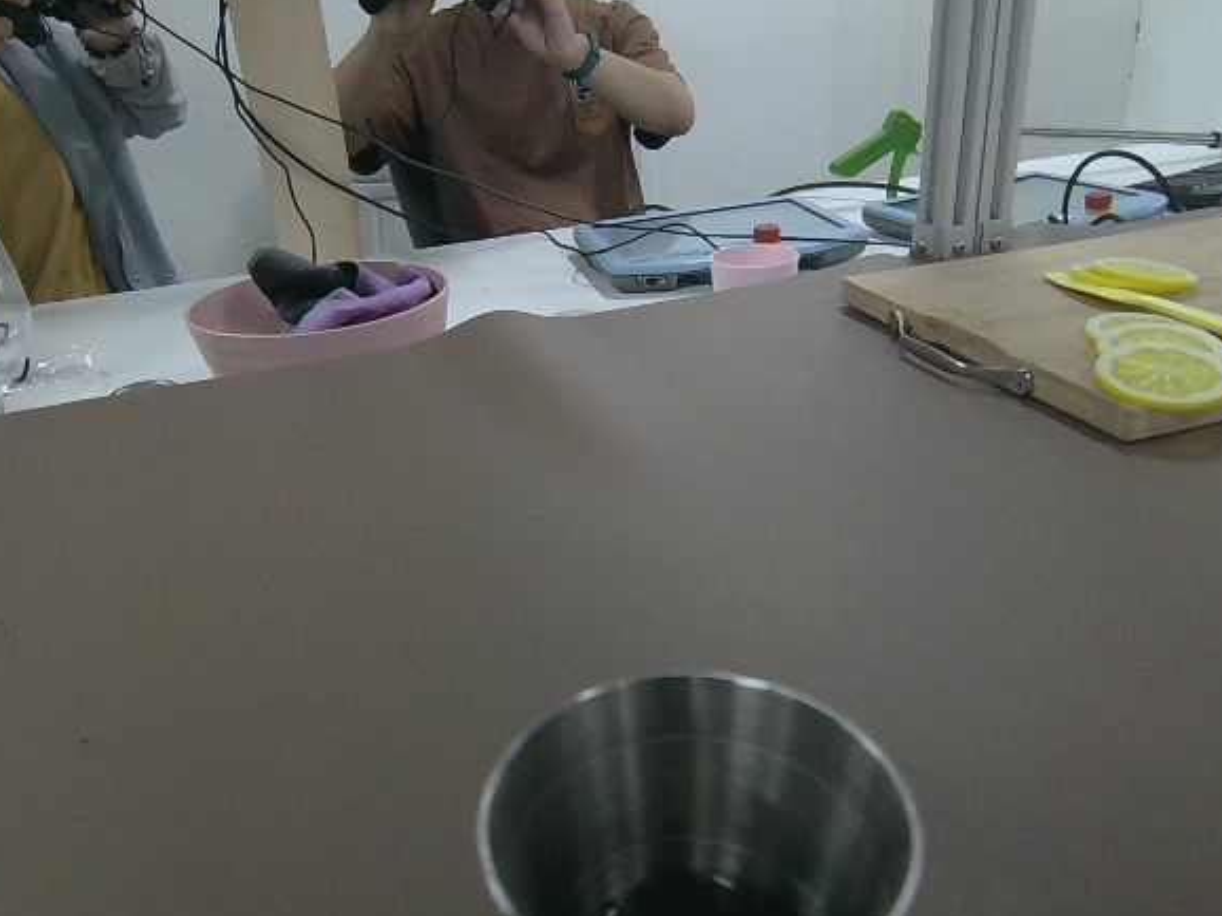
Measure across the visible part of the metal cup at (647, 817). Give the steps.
Physical span ≈ 8.4 cm
Edge pixels: (480, 817), (917, 817)
Apparent span = 917 − 480 = 437 px
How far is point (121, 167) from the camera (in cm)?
136.9
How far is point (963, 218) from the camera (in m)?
0.684
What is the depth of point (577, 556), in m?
0.376
